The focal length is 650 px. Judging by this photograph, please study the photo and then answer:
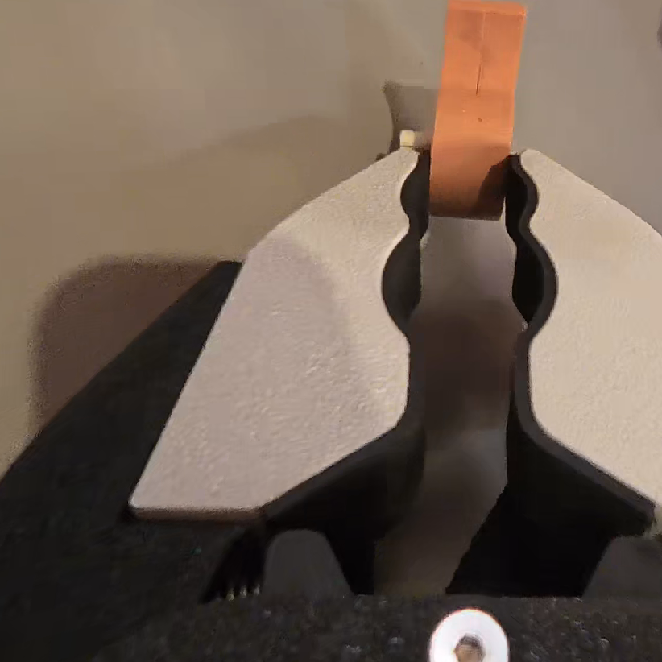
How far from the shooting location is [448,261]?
15.9 centimetres

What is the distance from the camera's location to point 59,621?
0.067 meters

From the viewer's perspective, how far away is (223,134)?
0.163 m

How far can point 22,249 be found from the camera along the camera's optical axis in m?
0.158

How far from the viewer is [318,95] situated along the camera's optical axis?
0.165 m

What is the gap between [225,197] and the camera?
161mm

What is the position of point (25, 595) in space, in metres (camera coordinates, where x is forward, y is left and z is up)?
(0.069, 0.025, -0.021)

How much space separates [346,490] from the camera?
74 millimetres

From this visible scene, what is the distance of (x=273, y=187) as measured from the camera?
0.161 meters

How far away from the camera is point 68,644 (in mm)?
65
